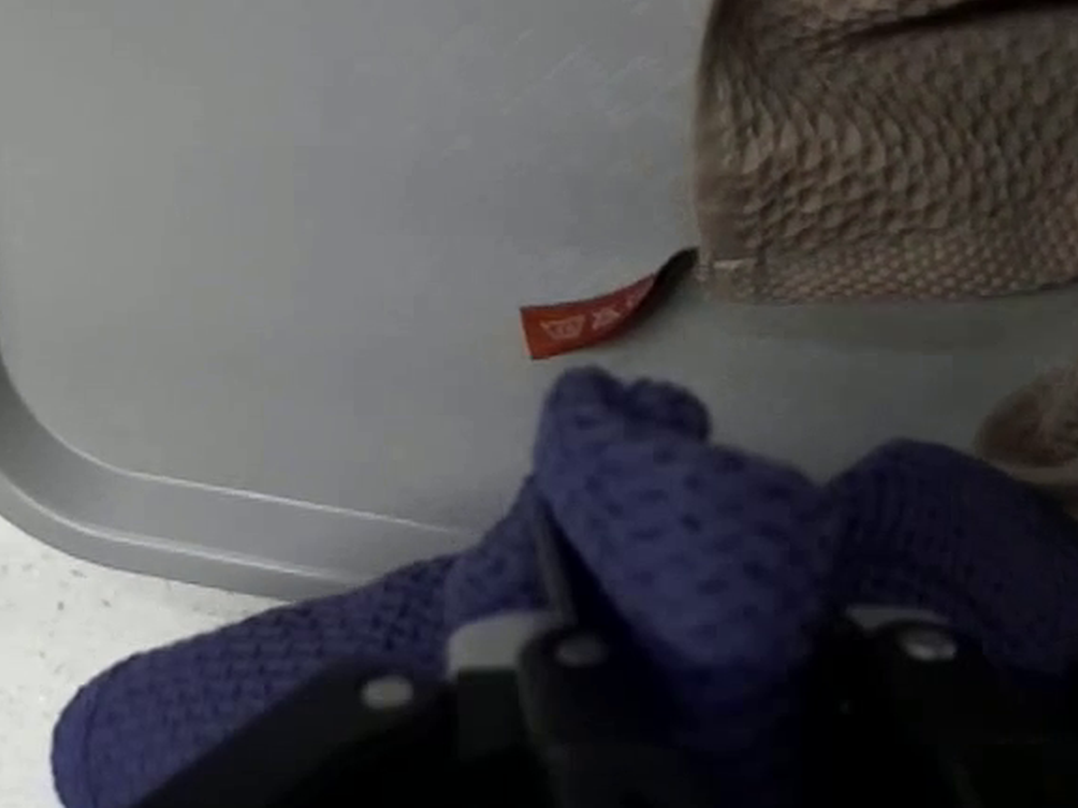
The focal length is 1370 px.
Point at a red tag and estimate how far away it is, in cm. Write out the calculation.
Pixel: (590, 320)
Opposite edges: (524, 340), (682, 282)
Span in the image = √((682 − 524)² + (340 − 282)²) = 168 px
Actual span ≈ 3.7 cm
Depth = focal length × actual span ÷ span in the image = 1370 × 3.7 ÷ 168 = 30.2 cm
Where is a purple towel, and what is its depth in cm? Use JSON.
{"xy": [685, 533], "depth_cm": 13.9}
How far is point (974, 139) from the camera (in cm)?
26.0
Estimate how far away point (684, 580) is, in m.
0.14
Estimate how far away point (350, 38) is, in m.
0.29
